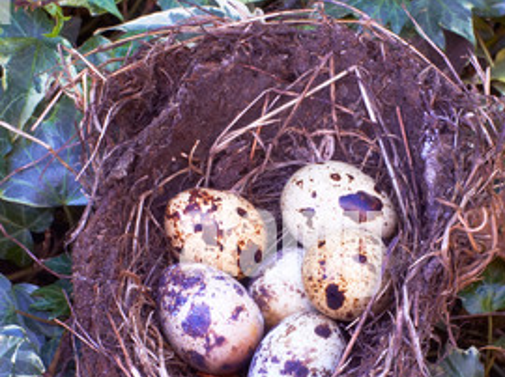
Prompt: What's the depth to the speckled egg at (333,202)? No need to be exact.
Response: about 15 inches

